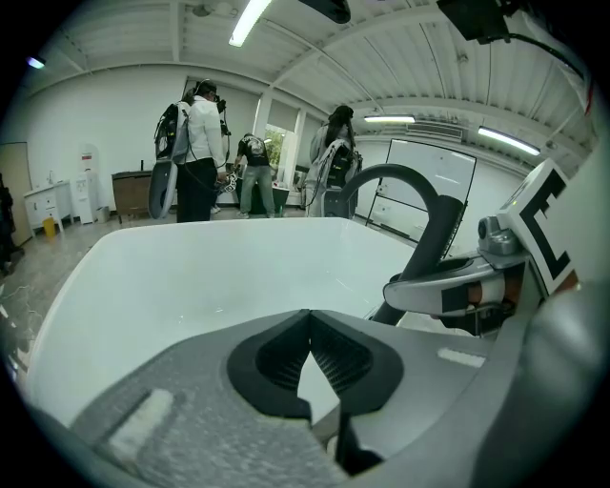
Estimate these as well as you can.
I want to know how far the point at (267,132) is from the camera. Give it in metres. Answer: About 2.738 meters.
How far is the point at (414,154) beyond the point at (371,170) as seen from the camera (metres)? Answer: About 1.271 meters.
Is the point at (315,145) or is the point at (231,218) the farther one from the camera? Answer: The point at (231,218).
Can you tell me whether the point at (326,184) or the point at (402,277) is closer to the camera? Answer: The point at (402,277).
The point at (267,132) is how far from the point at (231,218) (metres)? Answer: About 2.170 meters.
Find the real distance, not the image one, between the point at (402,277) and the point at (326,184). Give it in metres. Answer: About 1.126 meters.
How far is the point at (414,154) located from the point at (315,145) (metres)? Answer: About 1.426 meters.
